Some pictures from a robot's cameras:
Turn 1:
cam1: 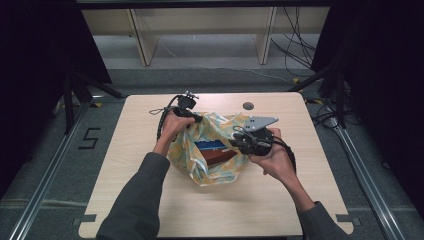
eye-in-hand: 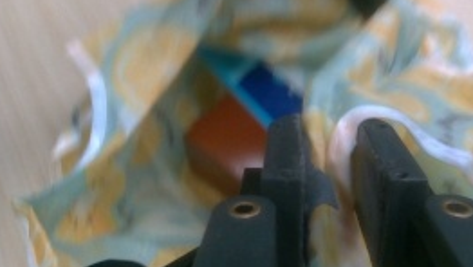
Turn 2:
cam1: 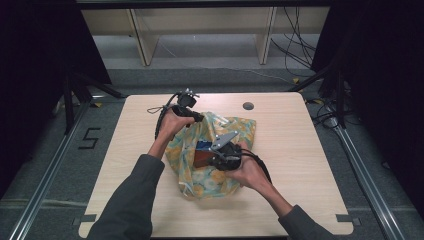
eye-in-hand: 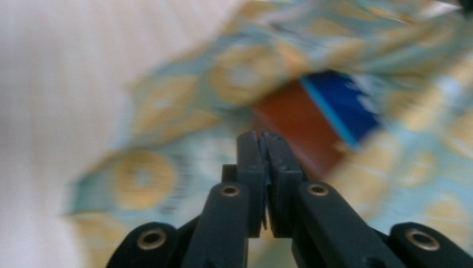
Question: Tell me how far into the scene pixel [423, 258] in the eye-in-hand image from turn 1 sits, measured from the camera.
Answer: Close to 6.2 cm.

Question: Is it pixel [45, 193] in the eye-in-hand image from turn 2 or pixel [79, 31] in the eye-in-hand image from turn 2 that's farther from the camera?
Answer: Farther: pixel [79, 31] in the eye-in-hand image from turn 2

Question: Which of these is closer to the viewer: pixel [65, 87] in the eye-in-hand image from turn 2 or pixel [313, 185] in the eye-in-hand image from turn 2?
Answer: It's pixel [313, 185] in the eye-in-hand image from turn 2.

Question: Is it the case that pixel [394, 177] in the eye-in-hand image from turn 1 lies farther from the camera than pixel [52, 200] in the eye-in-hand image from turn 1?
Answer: nope

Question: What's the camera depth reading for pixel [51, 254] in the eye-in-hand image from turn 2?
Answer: Its depth is about 17.6 cm.

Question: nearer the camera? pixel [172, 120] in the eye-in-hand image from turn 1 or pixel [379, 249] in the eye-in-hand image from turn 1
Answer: Should be pixel [379, 249] in the eye-in-hand image from turn 1.

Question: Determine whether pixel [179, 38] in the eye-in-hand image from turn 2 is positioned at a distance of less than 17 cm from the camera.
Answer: nope

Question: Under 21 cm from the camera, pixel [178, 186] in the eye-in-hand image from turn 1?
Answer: nope

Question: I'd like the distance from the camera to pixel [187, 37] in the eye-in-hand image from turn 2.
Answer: Close to 27.3 cm.

